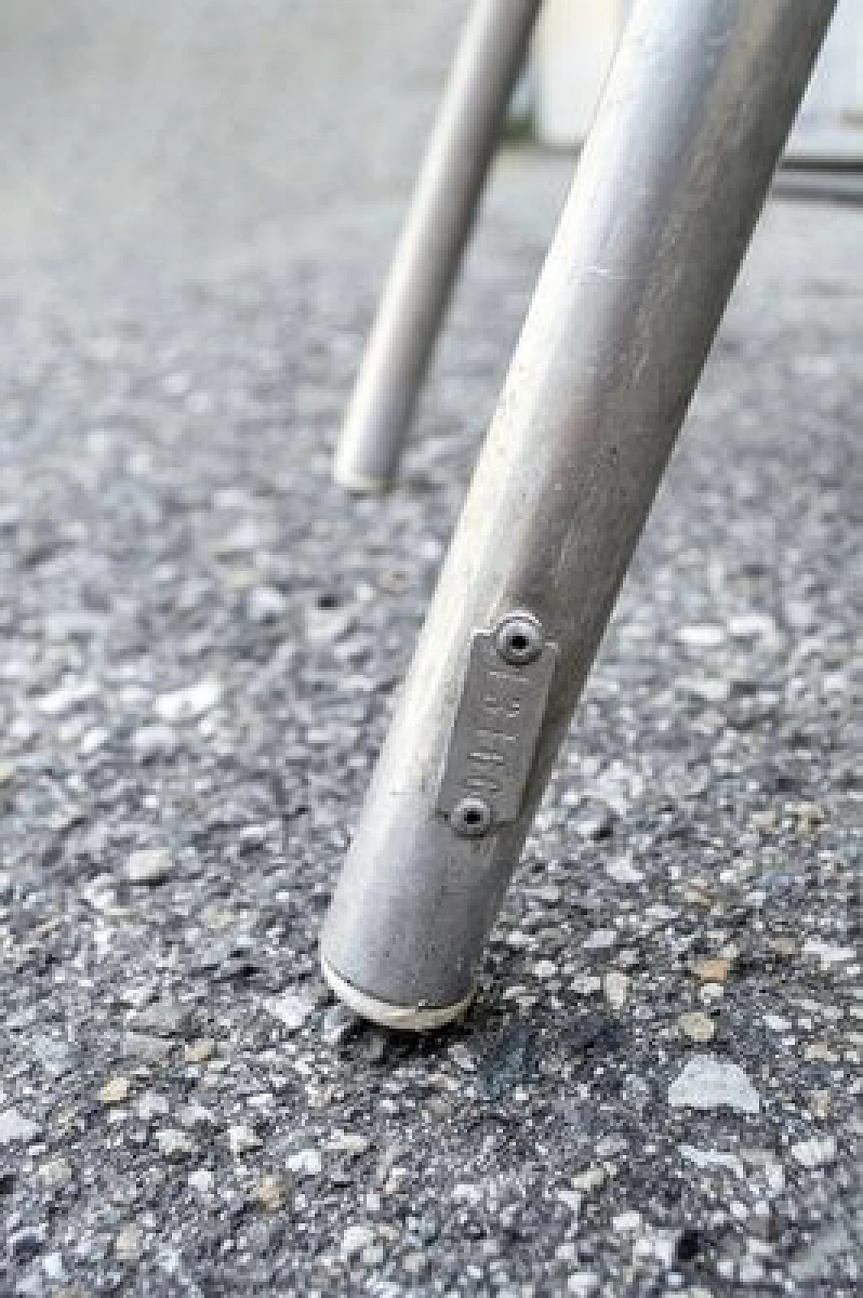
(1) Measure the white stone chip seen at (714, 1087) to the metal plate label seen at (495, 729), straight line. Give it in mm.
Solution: ~69 mm
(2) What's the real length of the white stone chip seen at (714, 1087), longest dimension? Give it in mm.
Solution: ~14 mm
